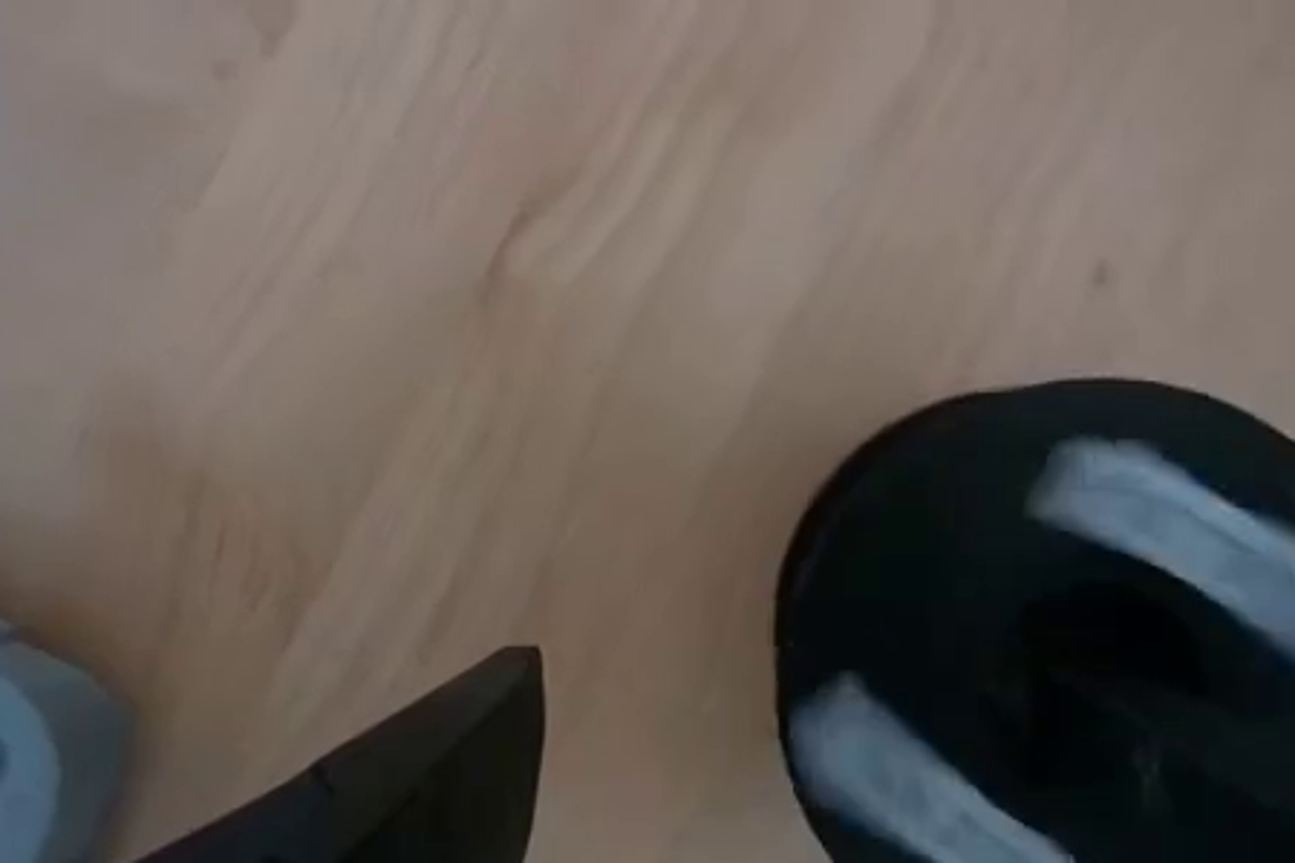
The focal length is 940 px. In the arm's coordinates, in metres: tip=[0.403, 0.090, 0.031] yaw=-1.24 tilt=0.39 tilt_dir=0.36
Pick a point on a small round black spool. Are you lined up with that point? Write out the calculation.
Small round black spool: at (921, 581)
Going straight down, the gripper lands at: (787, 679)
Offset right in the picture ≈ 0.016 m
Offset up in the picture ≈ 0.013 m
Picture right, in the arm's axes = (cos(yaw), sin(yaw)) = (cos(-1.24), sin(-1.24)) = (0.325, -0.946)
Picture up, in the arm's axes = (-sin(yaw), cos(yaw)) = (0.946, 0.325)
Move = offset right × picture right + offset up × picture up = 0.016 × (0.325, -0.946) + 0.013 × (0.946, 0.325) = (0.017, -0.011) m
New position = tip + move = (0.403, 0.090) + (0.017, -0.011) = (0.420, 0.079) m
Distance to move = √(0.017² + (-0.011)²) = 0.02025 m
Lined up (within 0.02 m)? 0.02025 ≥ 0.02, so no
